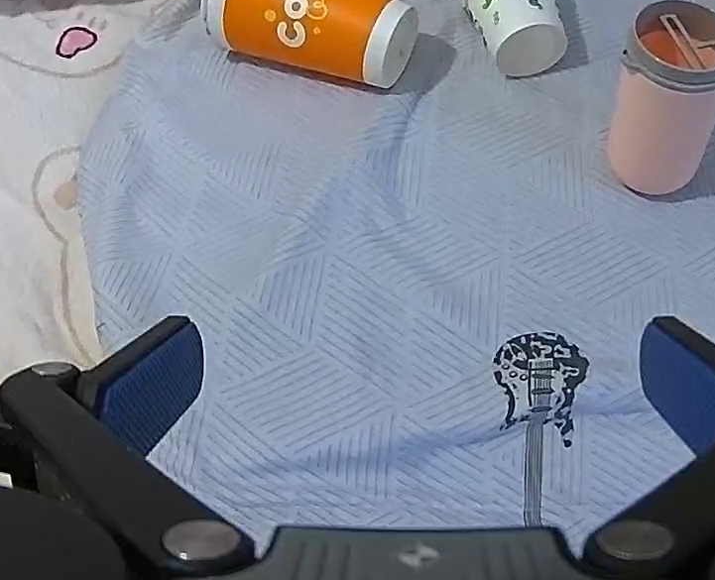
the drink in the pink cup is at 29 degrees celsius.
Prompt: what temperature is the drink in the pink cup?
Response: 29 degrees celsius

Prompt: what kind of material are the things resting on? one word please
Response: fabric

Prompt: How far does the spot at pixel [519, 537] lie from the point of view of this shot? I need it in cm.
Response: 7 centimeters.

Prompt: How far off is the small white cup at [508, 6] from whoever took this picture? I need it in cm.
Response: 44 centimeters.

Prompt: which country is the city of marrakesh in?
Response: morocco

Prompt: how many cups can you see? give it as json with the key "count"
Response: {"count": 3}

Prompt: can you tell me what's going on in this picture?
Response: a gripper is reaching over a pale blue patterned cloth with a few cups at the far side and a small black and white guitar-shaped item near the jaws.

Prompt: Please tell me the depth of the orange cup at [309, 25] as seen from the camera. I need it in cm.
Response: 44 centimeters.

